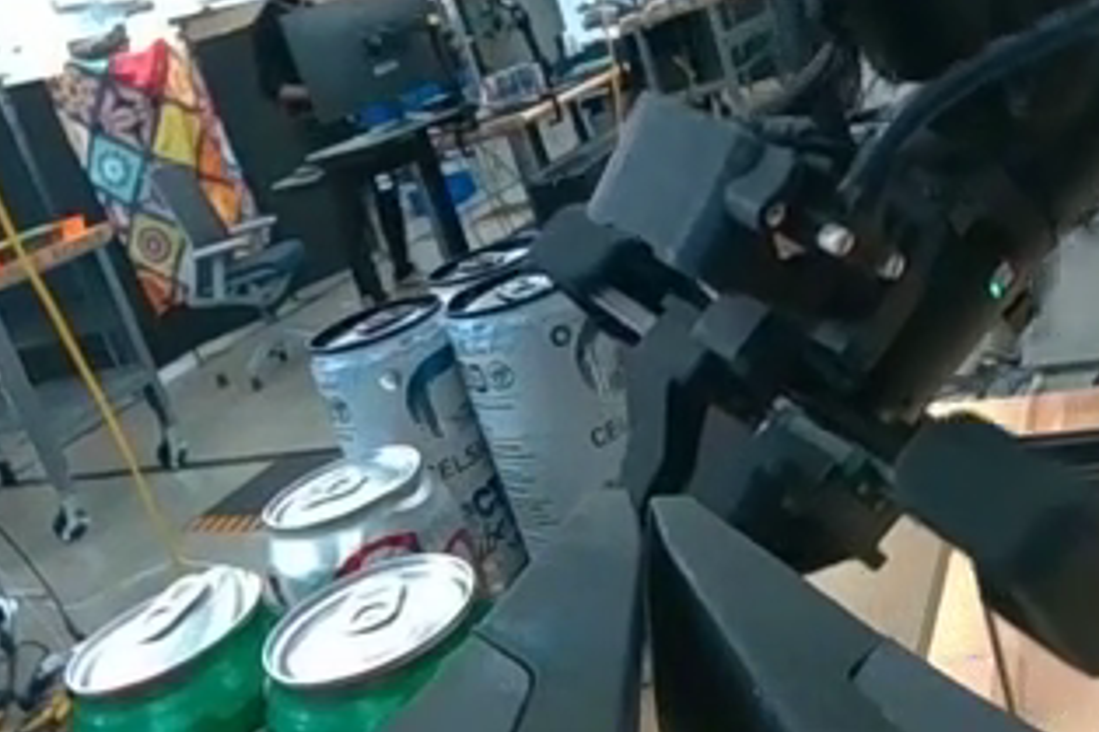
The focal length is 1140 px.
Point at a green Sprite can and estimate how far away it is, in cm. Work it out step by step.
Position in the image: (362, 642)
Endpoints: (266, 731), (457, 561)
Apparent size = √((457 − 266)² + (731 − 561)²) = 256 px
True size ≈ 6.3 cm
Distance from the camera = focal length × true size ÷ apparent size = 1140 × 6.3 ÷ 256 = 28.1 cm
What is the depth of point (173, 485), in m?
3.981
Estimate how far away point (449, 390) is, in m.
0.407
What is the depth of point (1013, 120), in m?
0.266
